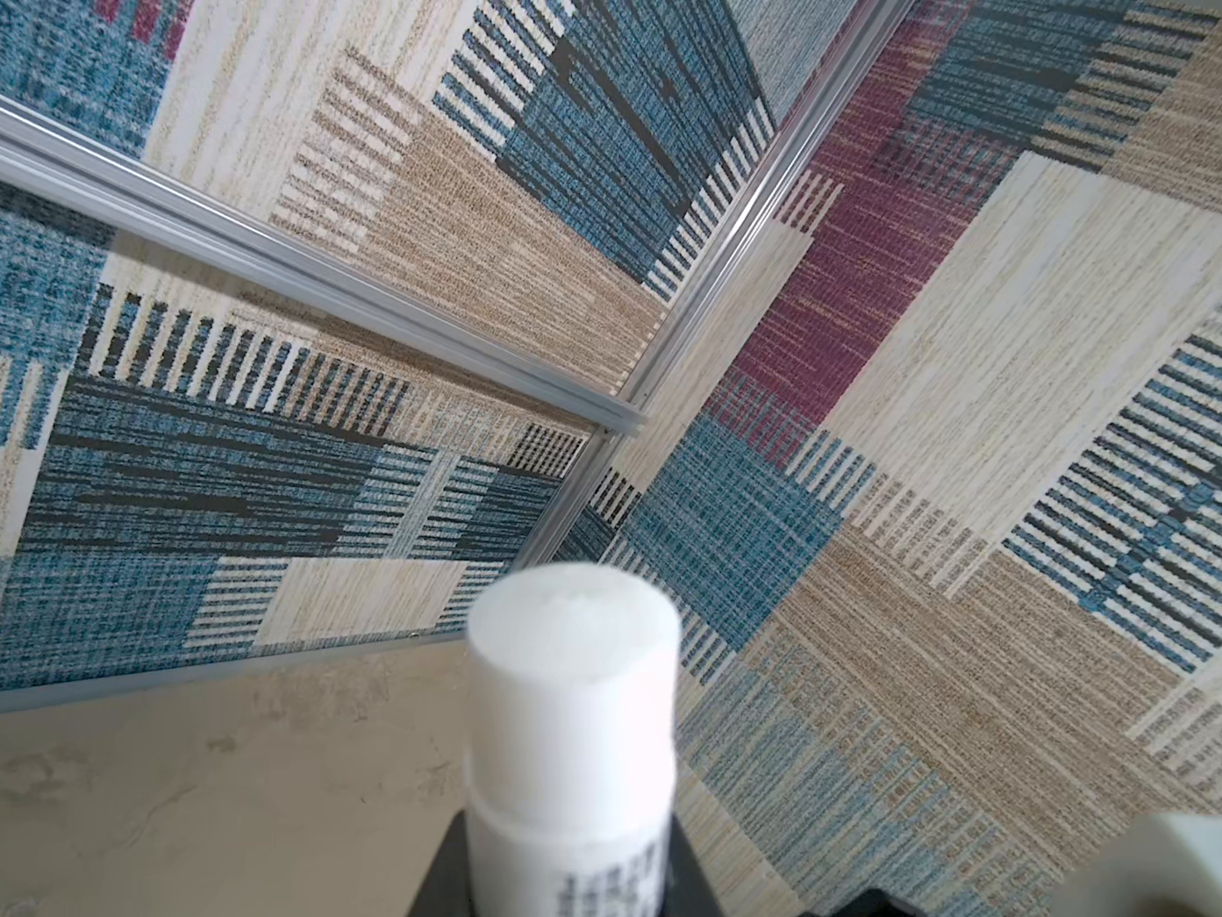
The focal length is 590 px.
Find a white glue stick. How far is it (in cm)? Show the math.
Position in the image: (575, 634)
Edge pixels: (467, 806), (671, 810)
Size in the image = sqrt((671 - 467)**2 + (810 - 806)**2) = 204 px
True size ~ 2.3 cm
Distance from the camera = focal length * true size / size in the image = 590 * 2.3 / 204 = 6.7 cm
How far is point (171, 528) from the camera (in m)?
0.495
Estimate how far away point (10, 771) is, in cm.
41.0
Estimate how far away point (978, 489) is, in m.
0.572
